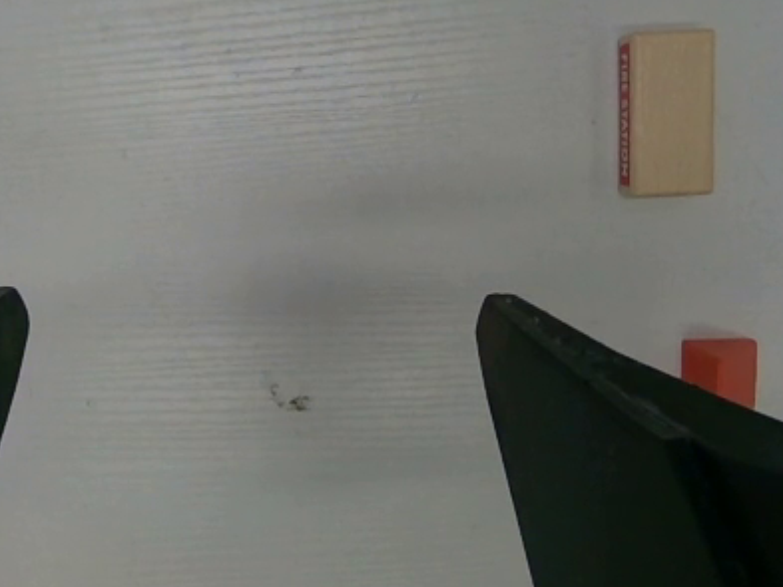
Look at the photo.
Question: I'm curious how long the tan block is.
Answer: approximately 60 mm

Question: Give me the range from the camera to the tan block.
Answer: approximately 276 mm

